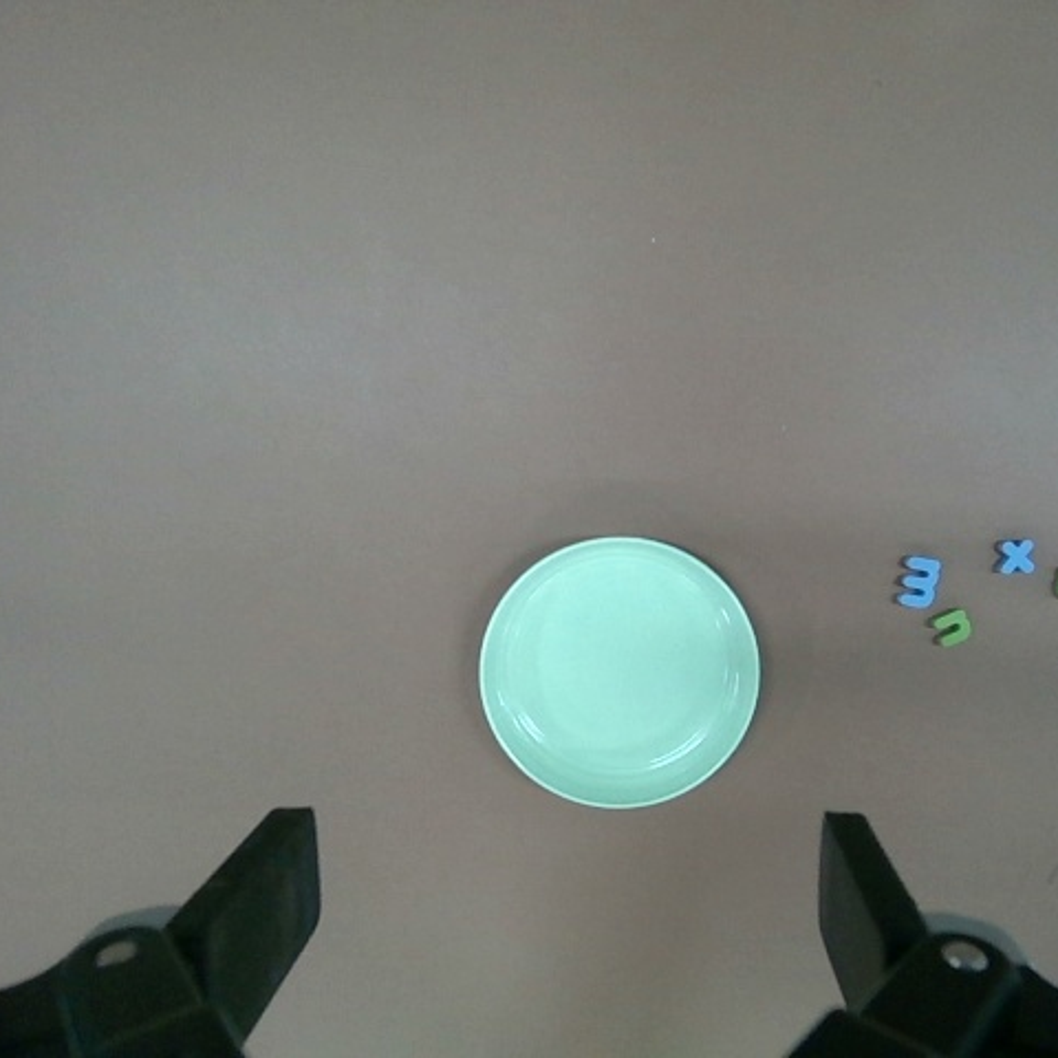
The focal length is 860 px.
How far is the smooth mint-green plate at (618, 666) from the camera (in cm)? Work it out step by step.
Real size: about 19.9 cm
Edges: (481, 673), (759, 673)
Apparent size = 759 - 481 = 278 px
Depth = focal length * real size / apparent size = 860 * 19.9 / 278 = 61.6 cm
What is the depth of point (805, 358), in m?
0.608
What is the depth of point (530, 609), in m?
0.622
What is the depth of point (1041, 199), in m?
0.596
